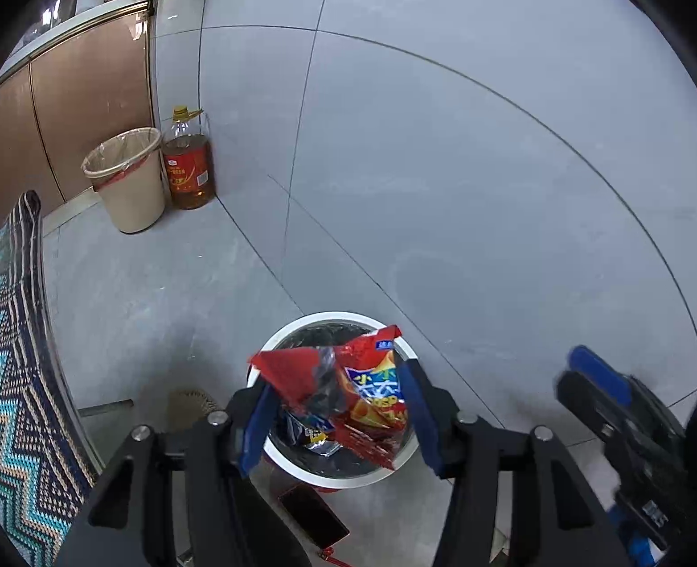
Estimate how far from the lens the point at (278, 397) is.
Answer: around 10.7 cm
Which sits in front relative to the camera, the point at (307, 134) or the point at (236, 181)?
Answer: the point at (307, 134)
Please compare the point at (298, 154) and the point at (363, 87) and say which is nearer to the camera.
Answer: the point at (363, 87)
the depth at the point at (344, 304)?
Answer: around 50.2 cm
